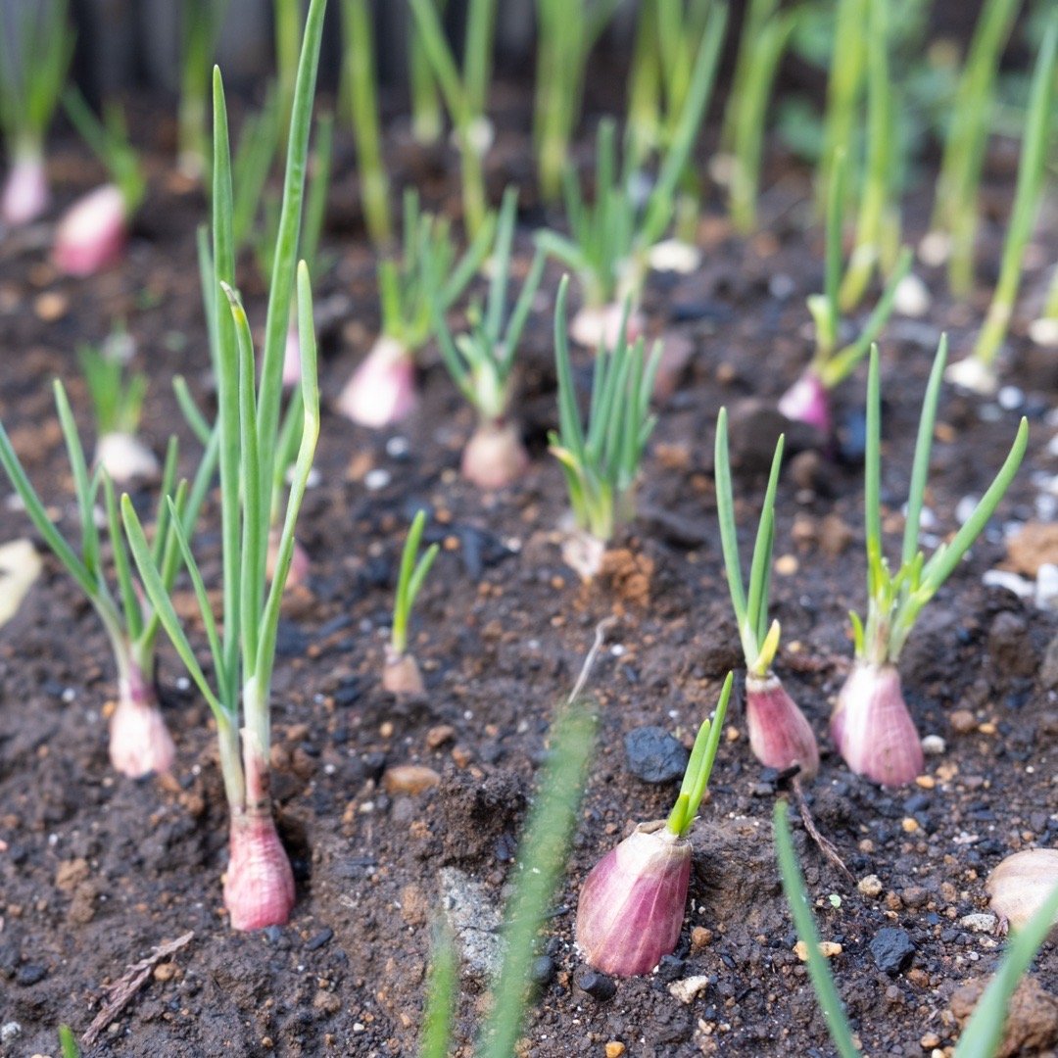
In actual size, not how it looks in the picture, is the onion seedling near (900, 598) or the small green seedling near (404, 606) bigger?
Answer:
the onion seedling
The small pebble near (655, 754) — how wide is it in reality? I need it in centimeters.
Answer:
1.4cm
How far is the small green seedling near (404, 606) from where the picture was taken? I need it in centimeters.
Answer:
53.2cm
